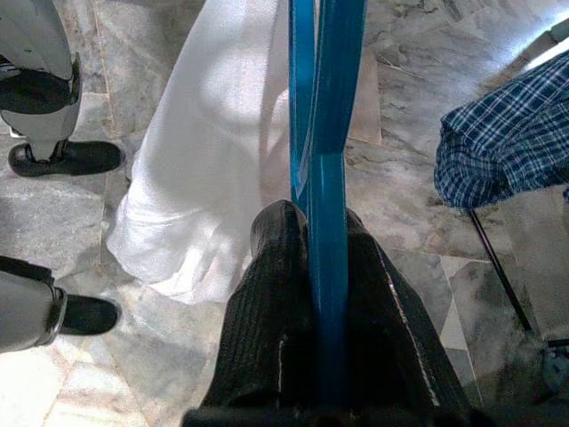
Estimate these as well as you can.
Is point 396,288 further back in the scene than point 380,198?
no
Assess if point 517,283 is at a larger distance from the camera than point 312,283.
yes
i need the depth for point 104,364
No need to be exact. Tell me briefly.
Point 104,364 sits 25 in from the camera.
